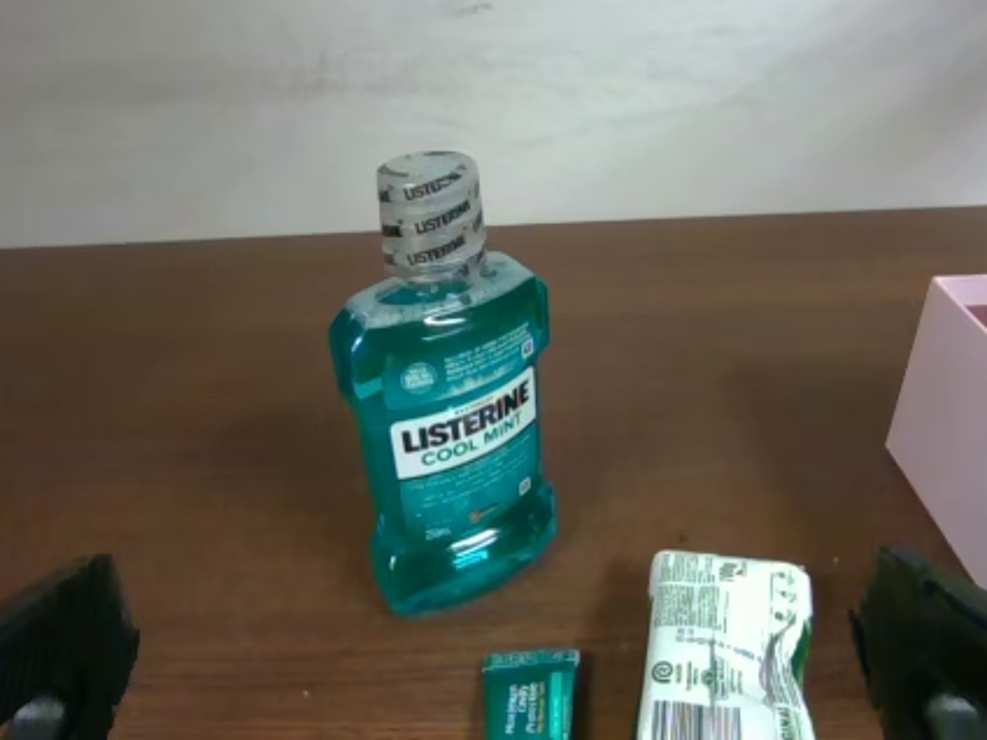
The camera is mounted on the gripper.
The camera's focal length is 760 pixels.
Q1. The mouthwash bottle left of the gripper?
A1. yes

Q2. How far ahead along the tool axis is the mouthwash bottle from the TCP? (in inches)
A2. 5.5 inches

